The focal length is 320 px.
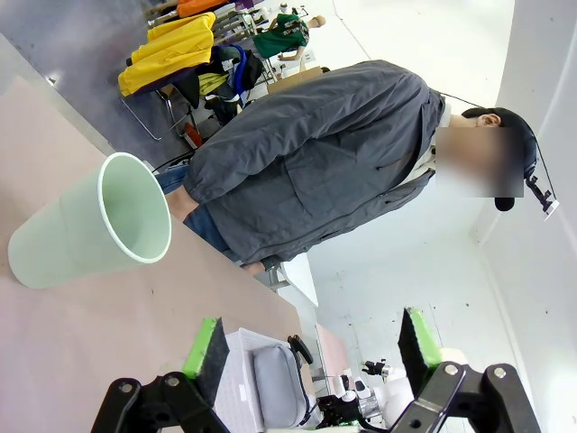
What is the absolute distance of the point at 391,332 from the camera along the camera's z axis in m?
3.252

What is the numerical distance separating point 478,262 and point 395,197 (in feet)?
10.137

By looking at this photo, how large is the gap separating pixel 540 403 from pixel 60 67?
4.474 meters

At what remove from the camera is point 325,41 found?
3501 millimetres

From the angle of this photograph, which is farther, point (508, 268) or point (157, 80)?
point (508, 268)

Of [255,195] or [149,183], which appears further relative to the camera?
[255,195]

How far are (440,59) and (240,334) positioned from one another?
3.809 m

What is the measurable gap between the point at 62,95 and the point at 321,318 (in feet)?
10.581

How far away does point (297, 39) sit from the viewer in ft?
8.564

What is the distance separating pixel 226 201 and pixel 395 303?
10.013ft

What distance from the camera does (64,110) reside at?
125.4cm

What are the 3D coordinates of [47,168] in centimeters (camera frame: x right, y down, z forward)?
(-29.3, -7.6, 30.1)

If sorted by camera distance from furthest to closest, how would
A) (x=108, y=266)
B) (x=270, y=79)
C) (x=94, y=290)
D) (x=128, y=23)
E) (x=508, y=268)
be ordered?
(x=270, y=79) > (x=508, y=268) > (x=128, y=23) > (x=94, y=290) > (x=108, y=266)

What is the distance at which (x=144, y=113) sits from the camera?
6.728 ft

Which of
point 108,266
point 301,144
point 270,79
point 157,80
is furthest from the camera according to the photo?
point 270,79

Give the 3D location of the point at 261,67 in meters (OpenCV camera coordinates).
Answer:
(-0.288, -1.423, 2.557)

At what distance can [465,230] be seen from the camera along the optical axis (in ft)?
11.154

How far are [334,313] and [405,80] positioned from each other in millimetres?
3187

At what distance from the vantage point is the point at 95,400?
0.270 meters

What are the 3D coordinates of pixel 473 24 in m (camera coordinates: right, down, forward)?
(1.954, -2.269, 2.672)

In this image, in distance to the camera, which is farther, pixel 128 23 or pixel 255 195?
pixel 128 23

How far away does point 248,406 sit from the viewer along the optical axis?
1.541 ft

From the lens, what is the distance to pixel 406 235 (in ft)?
11.417
